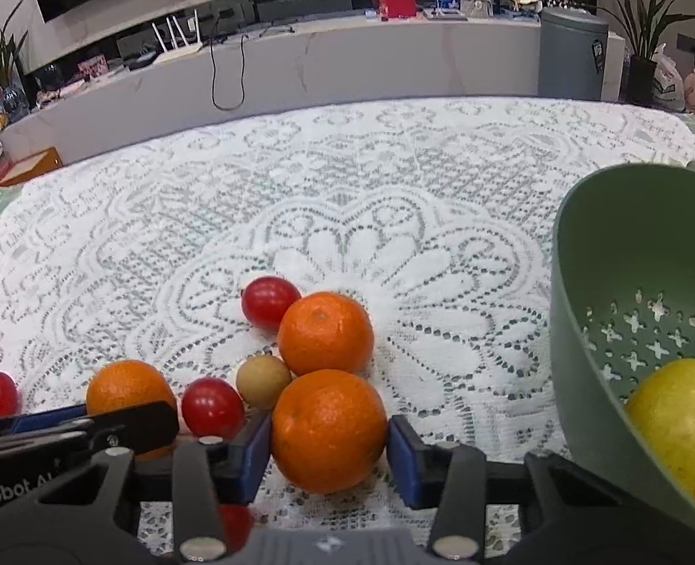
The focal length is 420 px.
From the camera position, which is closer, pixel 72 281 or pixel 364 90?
pixel 72 281

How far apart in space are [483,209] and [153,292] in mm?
235

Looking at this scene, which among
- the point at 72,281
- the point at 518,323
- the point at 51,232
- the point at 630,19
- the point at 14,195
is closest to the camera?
the point at 518,323

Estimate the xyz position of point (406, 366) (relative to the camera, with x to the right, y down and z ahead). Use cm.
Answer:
(2.9, 4.1, 20.7)

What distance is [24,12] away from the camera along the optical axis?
129.9 centimetres

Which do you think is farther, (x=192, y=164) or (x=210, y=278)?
(x=192, y=164)

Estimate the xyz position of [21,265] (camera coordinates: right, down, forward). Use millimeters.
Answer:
(-315, -24, 332)

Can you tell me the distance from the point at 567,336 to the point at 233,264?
0.22 m

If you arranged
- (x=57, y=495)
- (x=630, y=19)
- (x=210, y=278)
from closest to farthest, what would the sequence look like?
(x=57, y=495), (x=210, y=278), (x=630, y=19)

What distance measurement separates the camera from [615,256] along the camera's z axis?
19.3 centimetres

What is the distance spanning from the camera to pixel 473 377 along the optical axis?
0.644 feet

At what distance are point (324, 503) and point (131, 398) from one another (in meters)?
0.09

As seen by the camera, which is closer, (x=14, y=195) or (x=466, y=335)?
(x=466, y=335)

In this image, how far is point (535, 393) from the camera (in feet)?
0.61

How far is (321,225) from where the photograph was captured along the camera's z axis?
0.974 feet

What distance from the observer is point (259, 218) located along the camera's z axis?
0.32m

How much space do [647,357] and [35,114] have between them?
218.2 cm

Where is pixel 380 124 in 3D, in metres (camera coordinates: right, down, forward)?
(0.034, -0.160, 0.416)

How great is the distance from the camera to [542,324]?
8.34 inches

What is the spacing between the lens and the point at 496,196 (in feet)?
1.00

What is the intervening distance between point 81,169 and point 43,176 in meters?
0.09

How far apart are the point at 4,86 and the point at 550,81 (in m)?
2.40

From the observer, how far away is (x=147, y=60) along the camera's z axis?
1.48 metres
